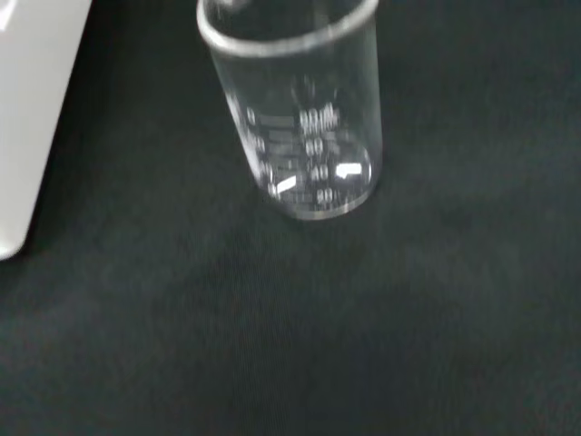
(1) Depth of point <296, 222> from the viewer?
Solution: 203 millimetres
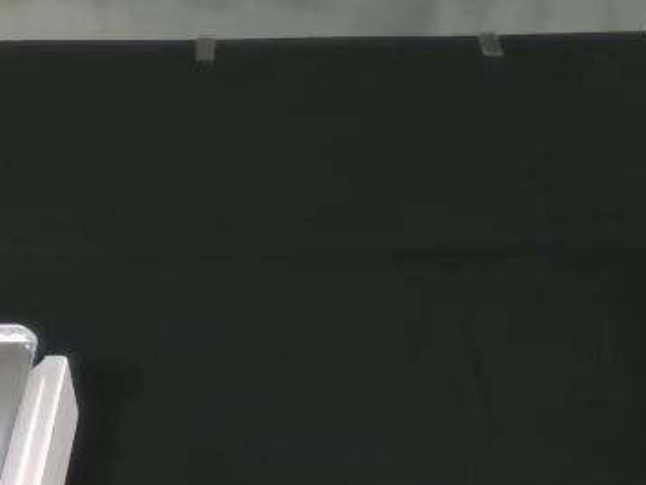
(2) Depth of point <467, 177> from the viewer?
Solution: 881 millimetres
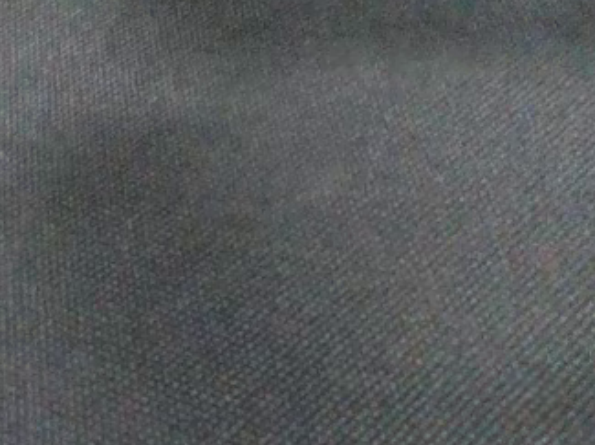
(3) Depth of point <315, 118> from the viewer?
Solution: 122 millimetres
